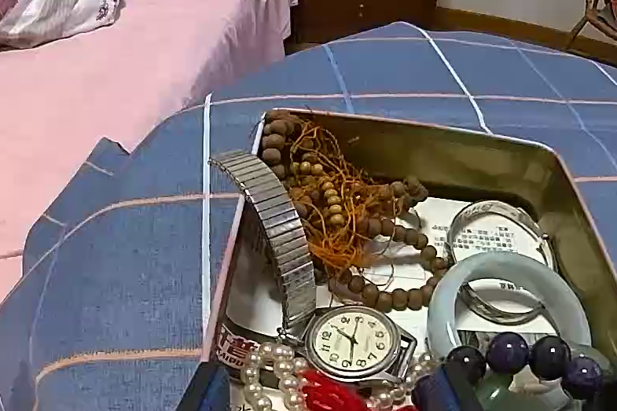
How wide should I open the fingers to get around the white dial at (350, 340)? about 1.4 in
